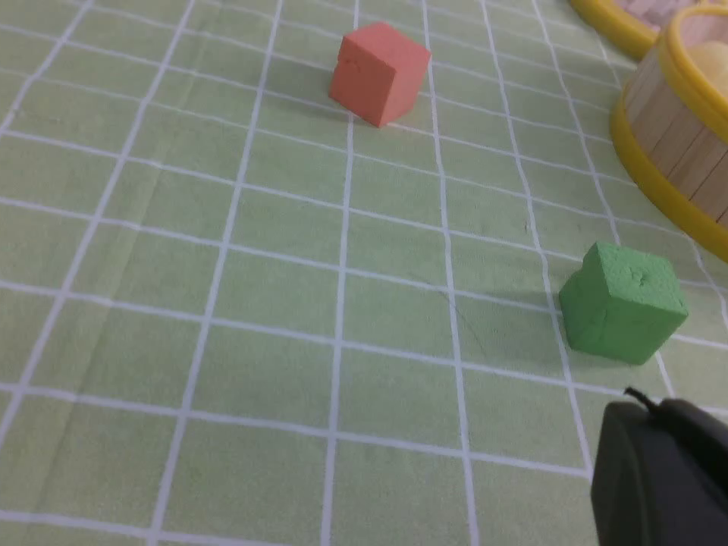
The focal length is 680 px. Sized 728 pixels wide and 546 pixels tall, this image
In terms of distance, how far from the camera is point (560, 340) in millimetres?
284

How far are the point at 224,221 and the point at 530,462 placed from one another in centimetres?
14.9

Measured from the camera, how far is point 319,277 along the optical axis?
27.1cm

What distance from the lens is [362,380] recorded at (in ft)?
0.793

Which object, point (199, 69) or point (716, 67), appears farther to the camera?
point (716, 67)

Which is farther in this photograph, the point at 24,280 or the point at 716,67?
the point at 716,67

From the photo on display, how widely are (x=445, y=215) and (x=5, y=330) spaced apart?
18.7cm

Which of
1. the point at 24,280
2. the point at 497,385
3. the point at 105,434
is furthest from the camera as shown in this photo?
the point at 497,385

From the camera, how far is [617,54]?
522 millimetres

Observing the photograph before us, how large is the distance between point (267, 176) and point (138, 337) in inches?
4.11

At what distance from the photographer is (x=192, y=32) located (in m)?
0.368

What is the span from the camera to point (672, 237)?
364 millimetres

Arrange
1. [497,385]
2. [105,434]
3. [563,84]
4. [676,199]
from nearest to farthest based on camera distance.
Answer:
1. [105,434]
2. [497,385]
3. [676,199]
4. [563,84]

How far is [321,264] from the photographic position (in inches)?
10.86

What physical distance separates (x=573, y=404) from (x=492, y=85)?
23.5cm

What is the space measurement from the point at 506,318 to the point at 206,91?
7.09 inches

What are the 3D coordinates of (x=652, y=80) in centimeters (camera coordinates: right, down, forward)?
(16.6, -11.1, 39.4)

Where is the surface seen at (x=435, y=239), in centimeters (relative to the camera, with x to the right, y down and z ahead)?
(3.2, -1.5, 30.7)

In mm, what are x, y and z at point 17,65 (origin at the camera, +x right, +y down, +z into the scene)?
(-152, -91, 307)

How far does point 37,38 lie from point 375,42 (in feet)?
0.521

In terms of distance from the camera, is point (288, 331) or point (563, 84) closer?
point (288, 331)

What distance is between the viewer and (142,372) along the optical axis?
0.219 meters

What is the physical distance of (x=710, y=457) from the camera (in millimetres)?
96
